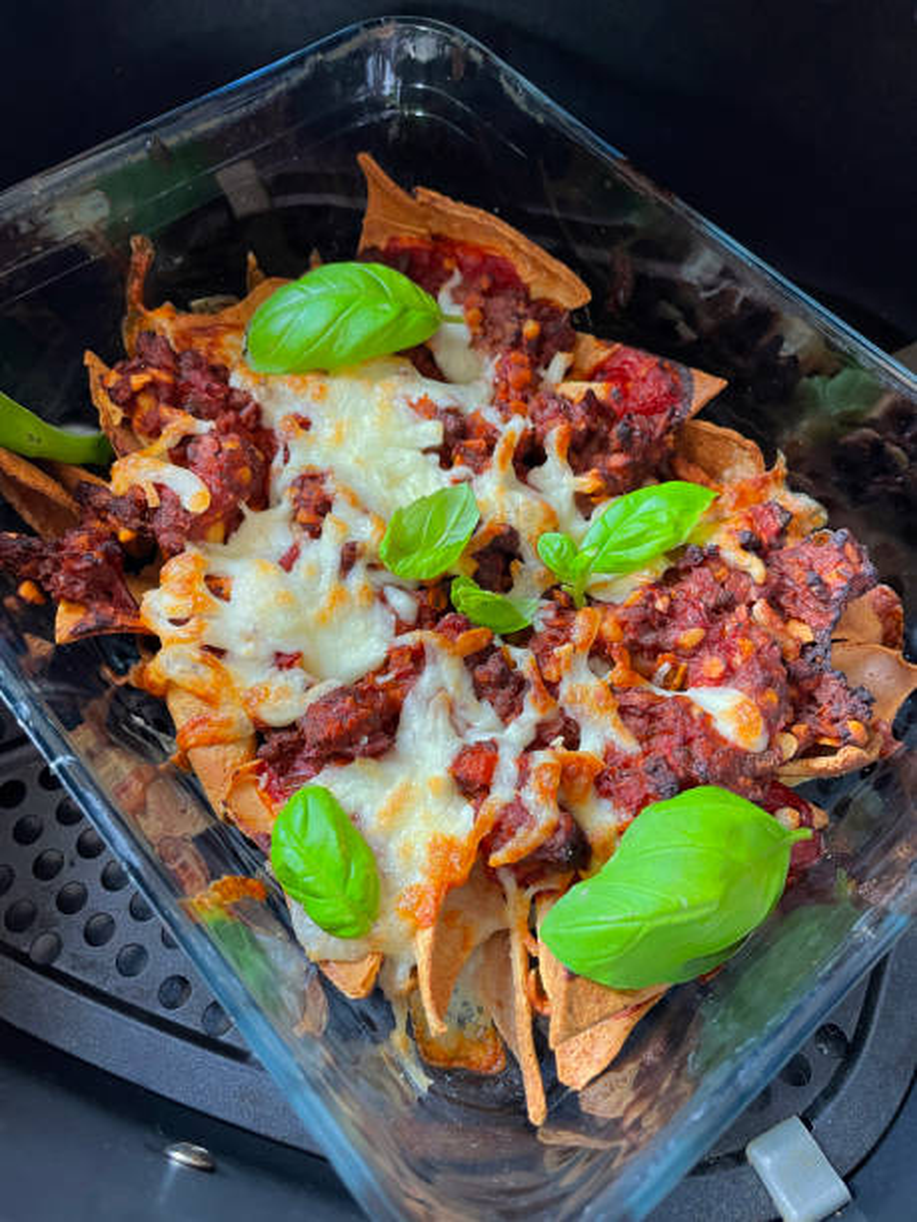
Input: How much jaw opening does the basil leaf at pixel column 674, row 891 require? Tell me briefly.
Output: About 1.2 inches, judging by the image.
